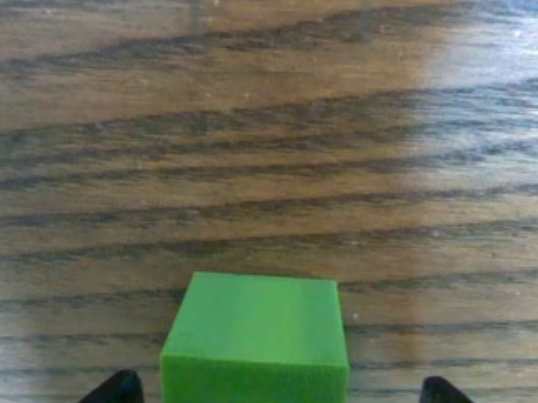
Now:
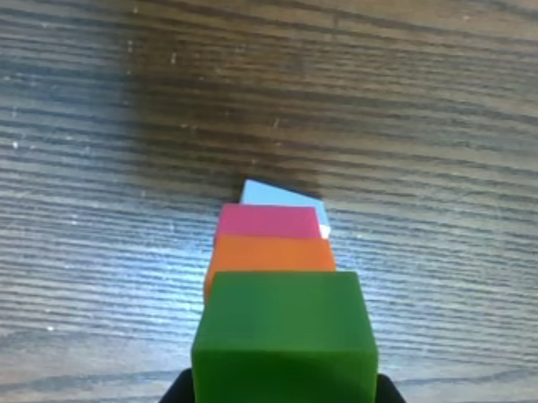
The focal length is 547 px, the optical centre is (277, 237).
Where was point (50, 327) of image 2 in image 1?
out of view
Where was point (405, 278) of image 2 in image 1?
out of view
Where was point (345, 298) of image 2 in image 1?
on the gripper
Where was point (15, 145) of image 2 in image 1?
out of view
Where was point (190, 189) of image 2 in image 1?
out of view
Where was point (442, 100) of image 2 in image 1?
out of view
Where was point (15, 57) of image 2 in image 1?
out of view
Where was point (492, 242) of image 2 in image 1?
out of view
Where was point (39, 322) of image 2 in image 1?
out of view
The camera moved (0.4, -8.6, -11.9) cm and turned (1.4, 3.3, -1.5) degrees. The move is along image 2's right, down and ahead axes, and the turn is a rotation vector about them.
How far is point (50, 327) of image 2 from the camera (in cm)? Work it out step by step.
Match in image 1: out of view, so can't triangulate
Estimated depth ≈ 19.2 cm
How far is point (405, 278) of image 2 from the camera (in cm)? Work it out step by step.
Match in image 1: out of view, so can't triangulate
Estimated depth ≈ 18.8 cm
